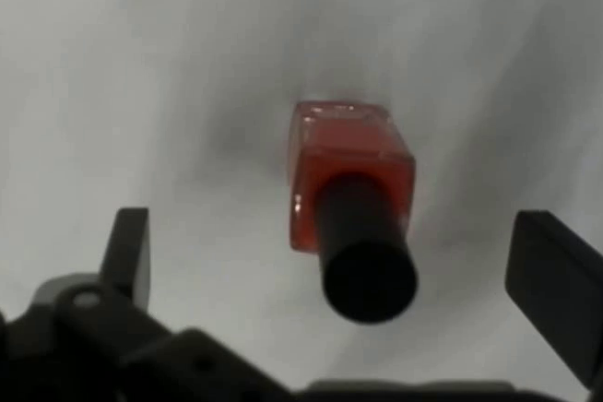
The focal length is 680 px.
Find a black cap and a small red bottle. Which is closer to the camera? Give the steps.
Black cap: at (367, 262), depth ≈ 12.5 cm
Small red bottle: at (350, 160), depth ≈ 15.5 cm
Comparison: 12.5 < 15.5
Closer: black cap
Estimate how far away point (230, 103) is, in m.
0.199
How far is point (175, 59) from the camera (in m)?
0.197
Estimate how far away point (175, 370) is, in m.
0.089
